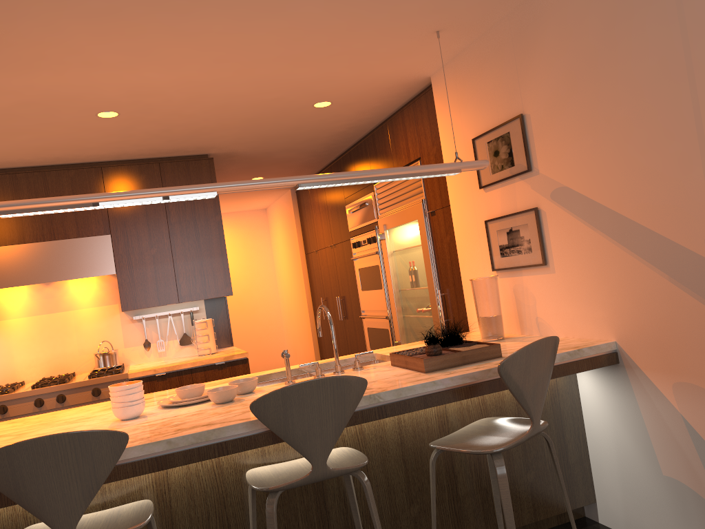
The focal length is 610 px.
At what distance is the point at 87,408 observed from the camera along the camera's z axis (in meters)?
3.05

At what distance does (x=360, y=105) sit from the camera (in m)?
4.41

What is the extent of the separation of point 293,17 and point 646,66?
153 centimetres

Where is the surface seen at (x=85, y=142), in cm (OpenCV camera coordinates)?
(-188, -86, 431)

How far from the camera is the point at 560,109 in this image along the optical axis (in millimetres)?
2867

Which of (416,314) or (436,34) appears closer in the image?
(436,34)

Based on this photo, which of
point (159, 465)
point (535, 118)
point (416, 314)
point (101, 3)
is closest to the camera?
point (159, 465)

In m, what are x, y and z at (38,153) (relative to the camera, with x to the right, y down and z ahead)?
(-2.27, -0.80, 4.43)

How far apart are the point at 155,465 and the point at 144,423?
39 cm

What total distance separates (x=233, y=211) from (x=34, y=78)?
19.3ft

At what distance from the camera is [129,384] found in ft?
8.75

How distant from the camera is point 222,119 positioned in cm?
425

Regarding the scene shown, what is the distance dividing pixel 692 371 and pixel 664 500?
626mm

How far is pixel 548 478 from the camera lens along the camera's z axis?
292cm

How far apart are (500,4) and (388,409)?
2.04 m

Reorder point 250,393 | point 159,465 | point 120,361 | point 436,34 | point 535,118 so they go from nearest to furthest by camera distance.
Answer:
point 159,465 < point 250,393 < point 535,118 < point 436,34 < point 120,361

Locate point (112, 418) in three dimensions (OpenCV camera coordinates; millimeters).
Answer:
(-1045, 670, 2660)

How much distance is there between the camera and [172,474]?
2.37 meters

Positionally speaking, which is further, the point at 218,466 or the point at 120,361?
the point at 120,361

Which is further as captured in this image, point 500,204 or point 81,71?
point 500,204

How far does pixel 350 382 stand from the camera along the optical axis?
2.13m

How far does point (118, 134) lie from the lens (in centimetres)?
424

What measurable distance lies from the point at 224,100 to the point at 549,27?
198cm
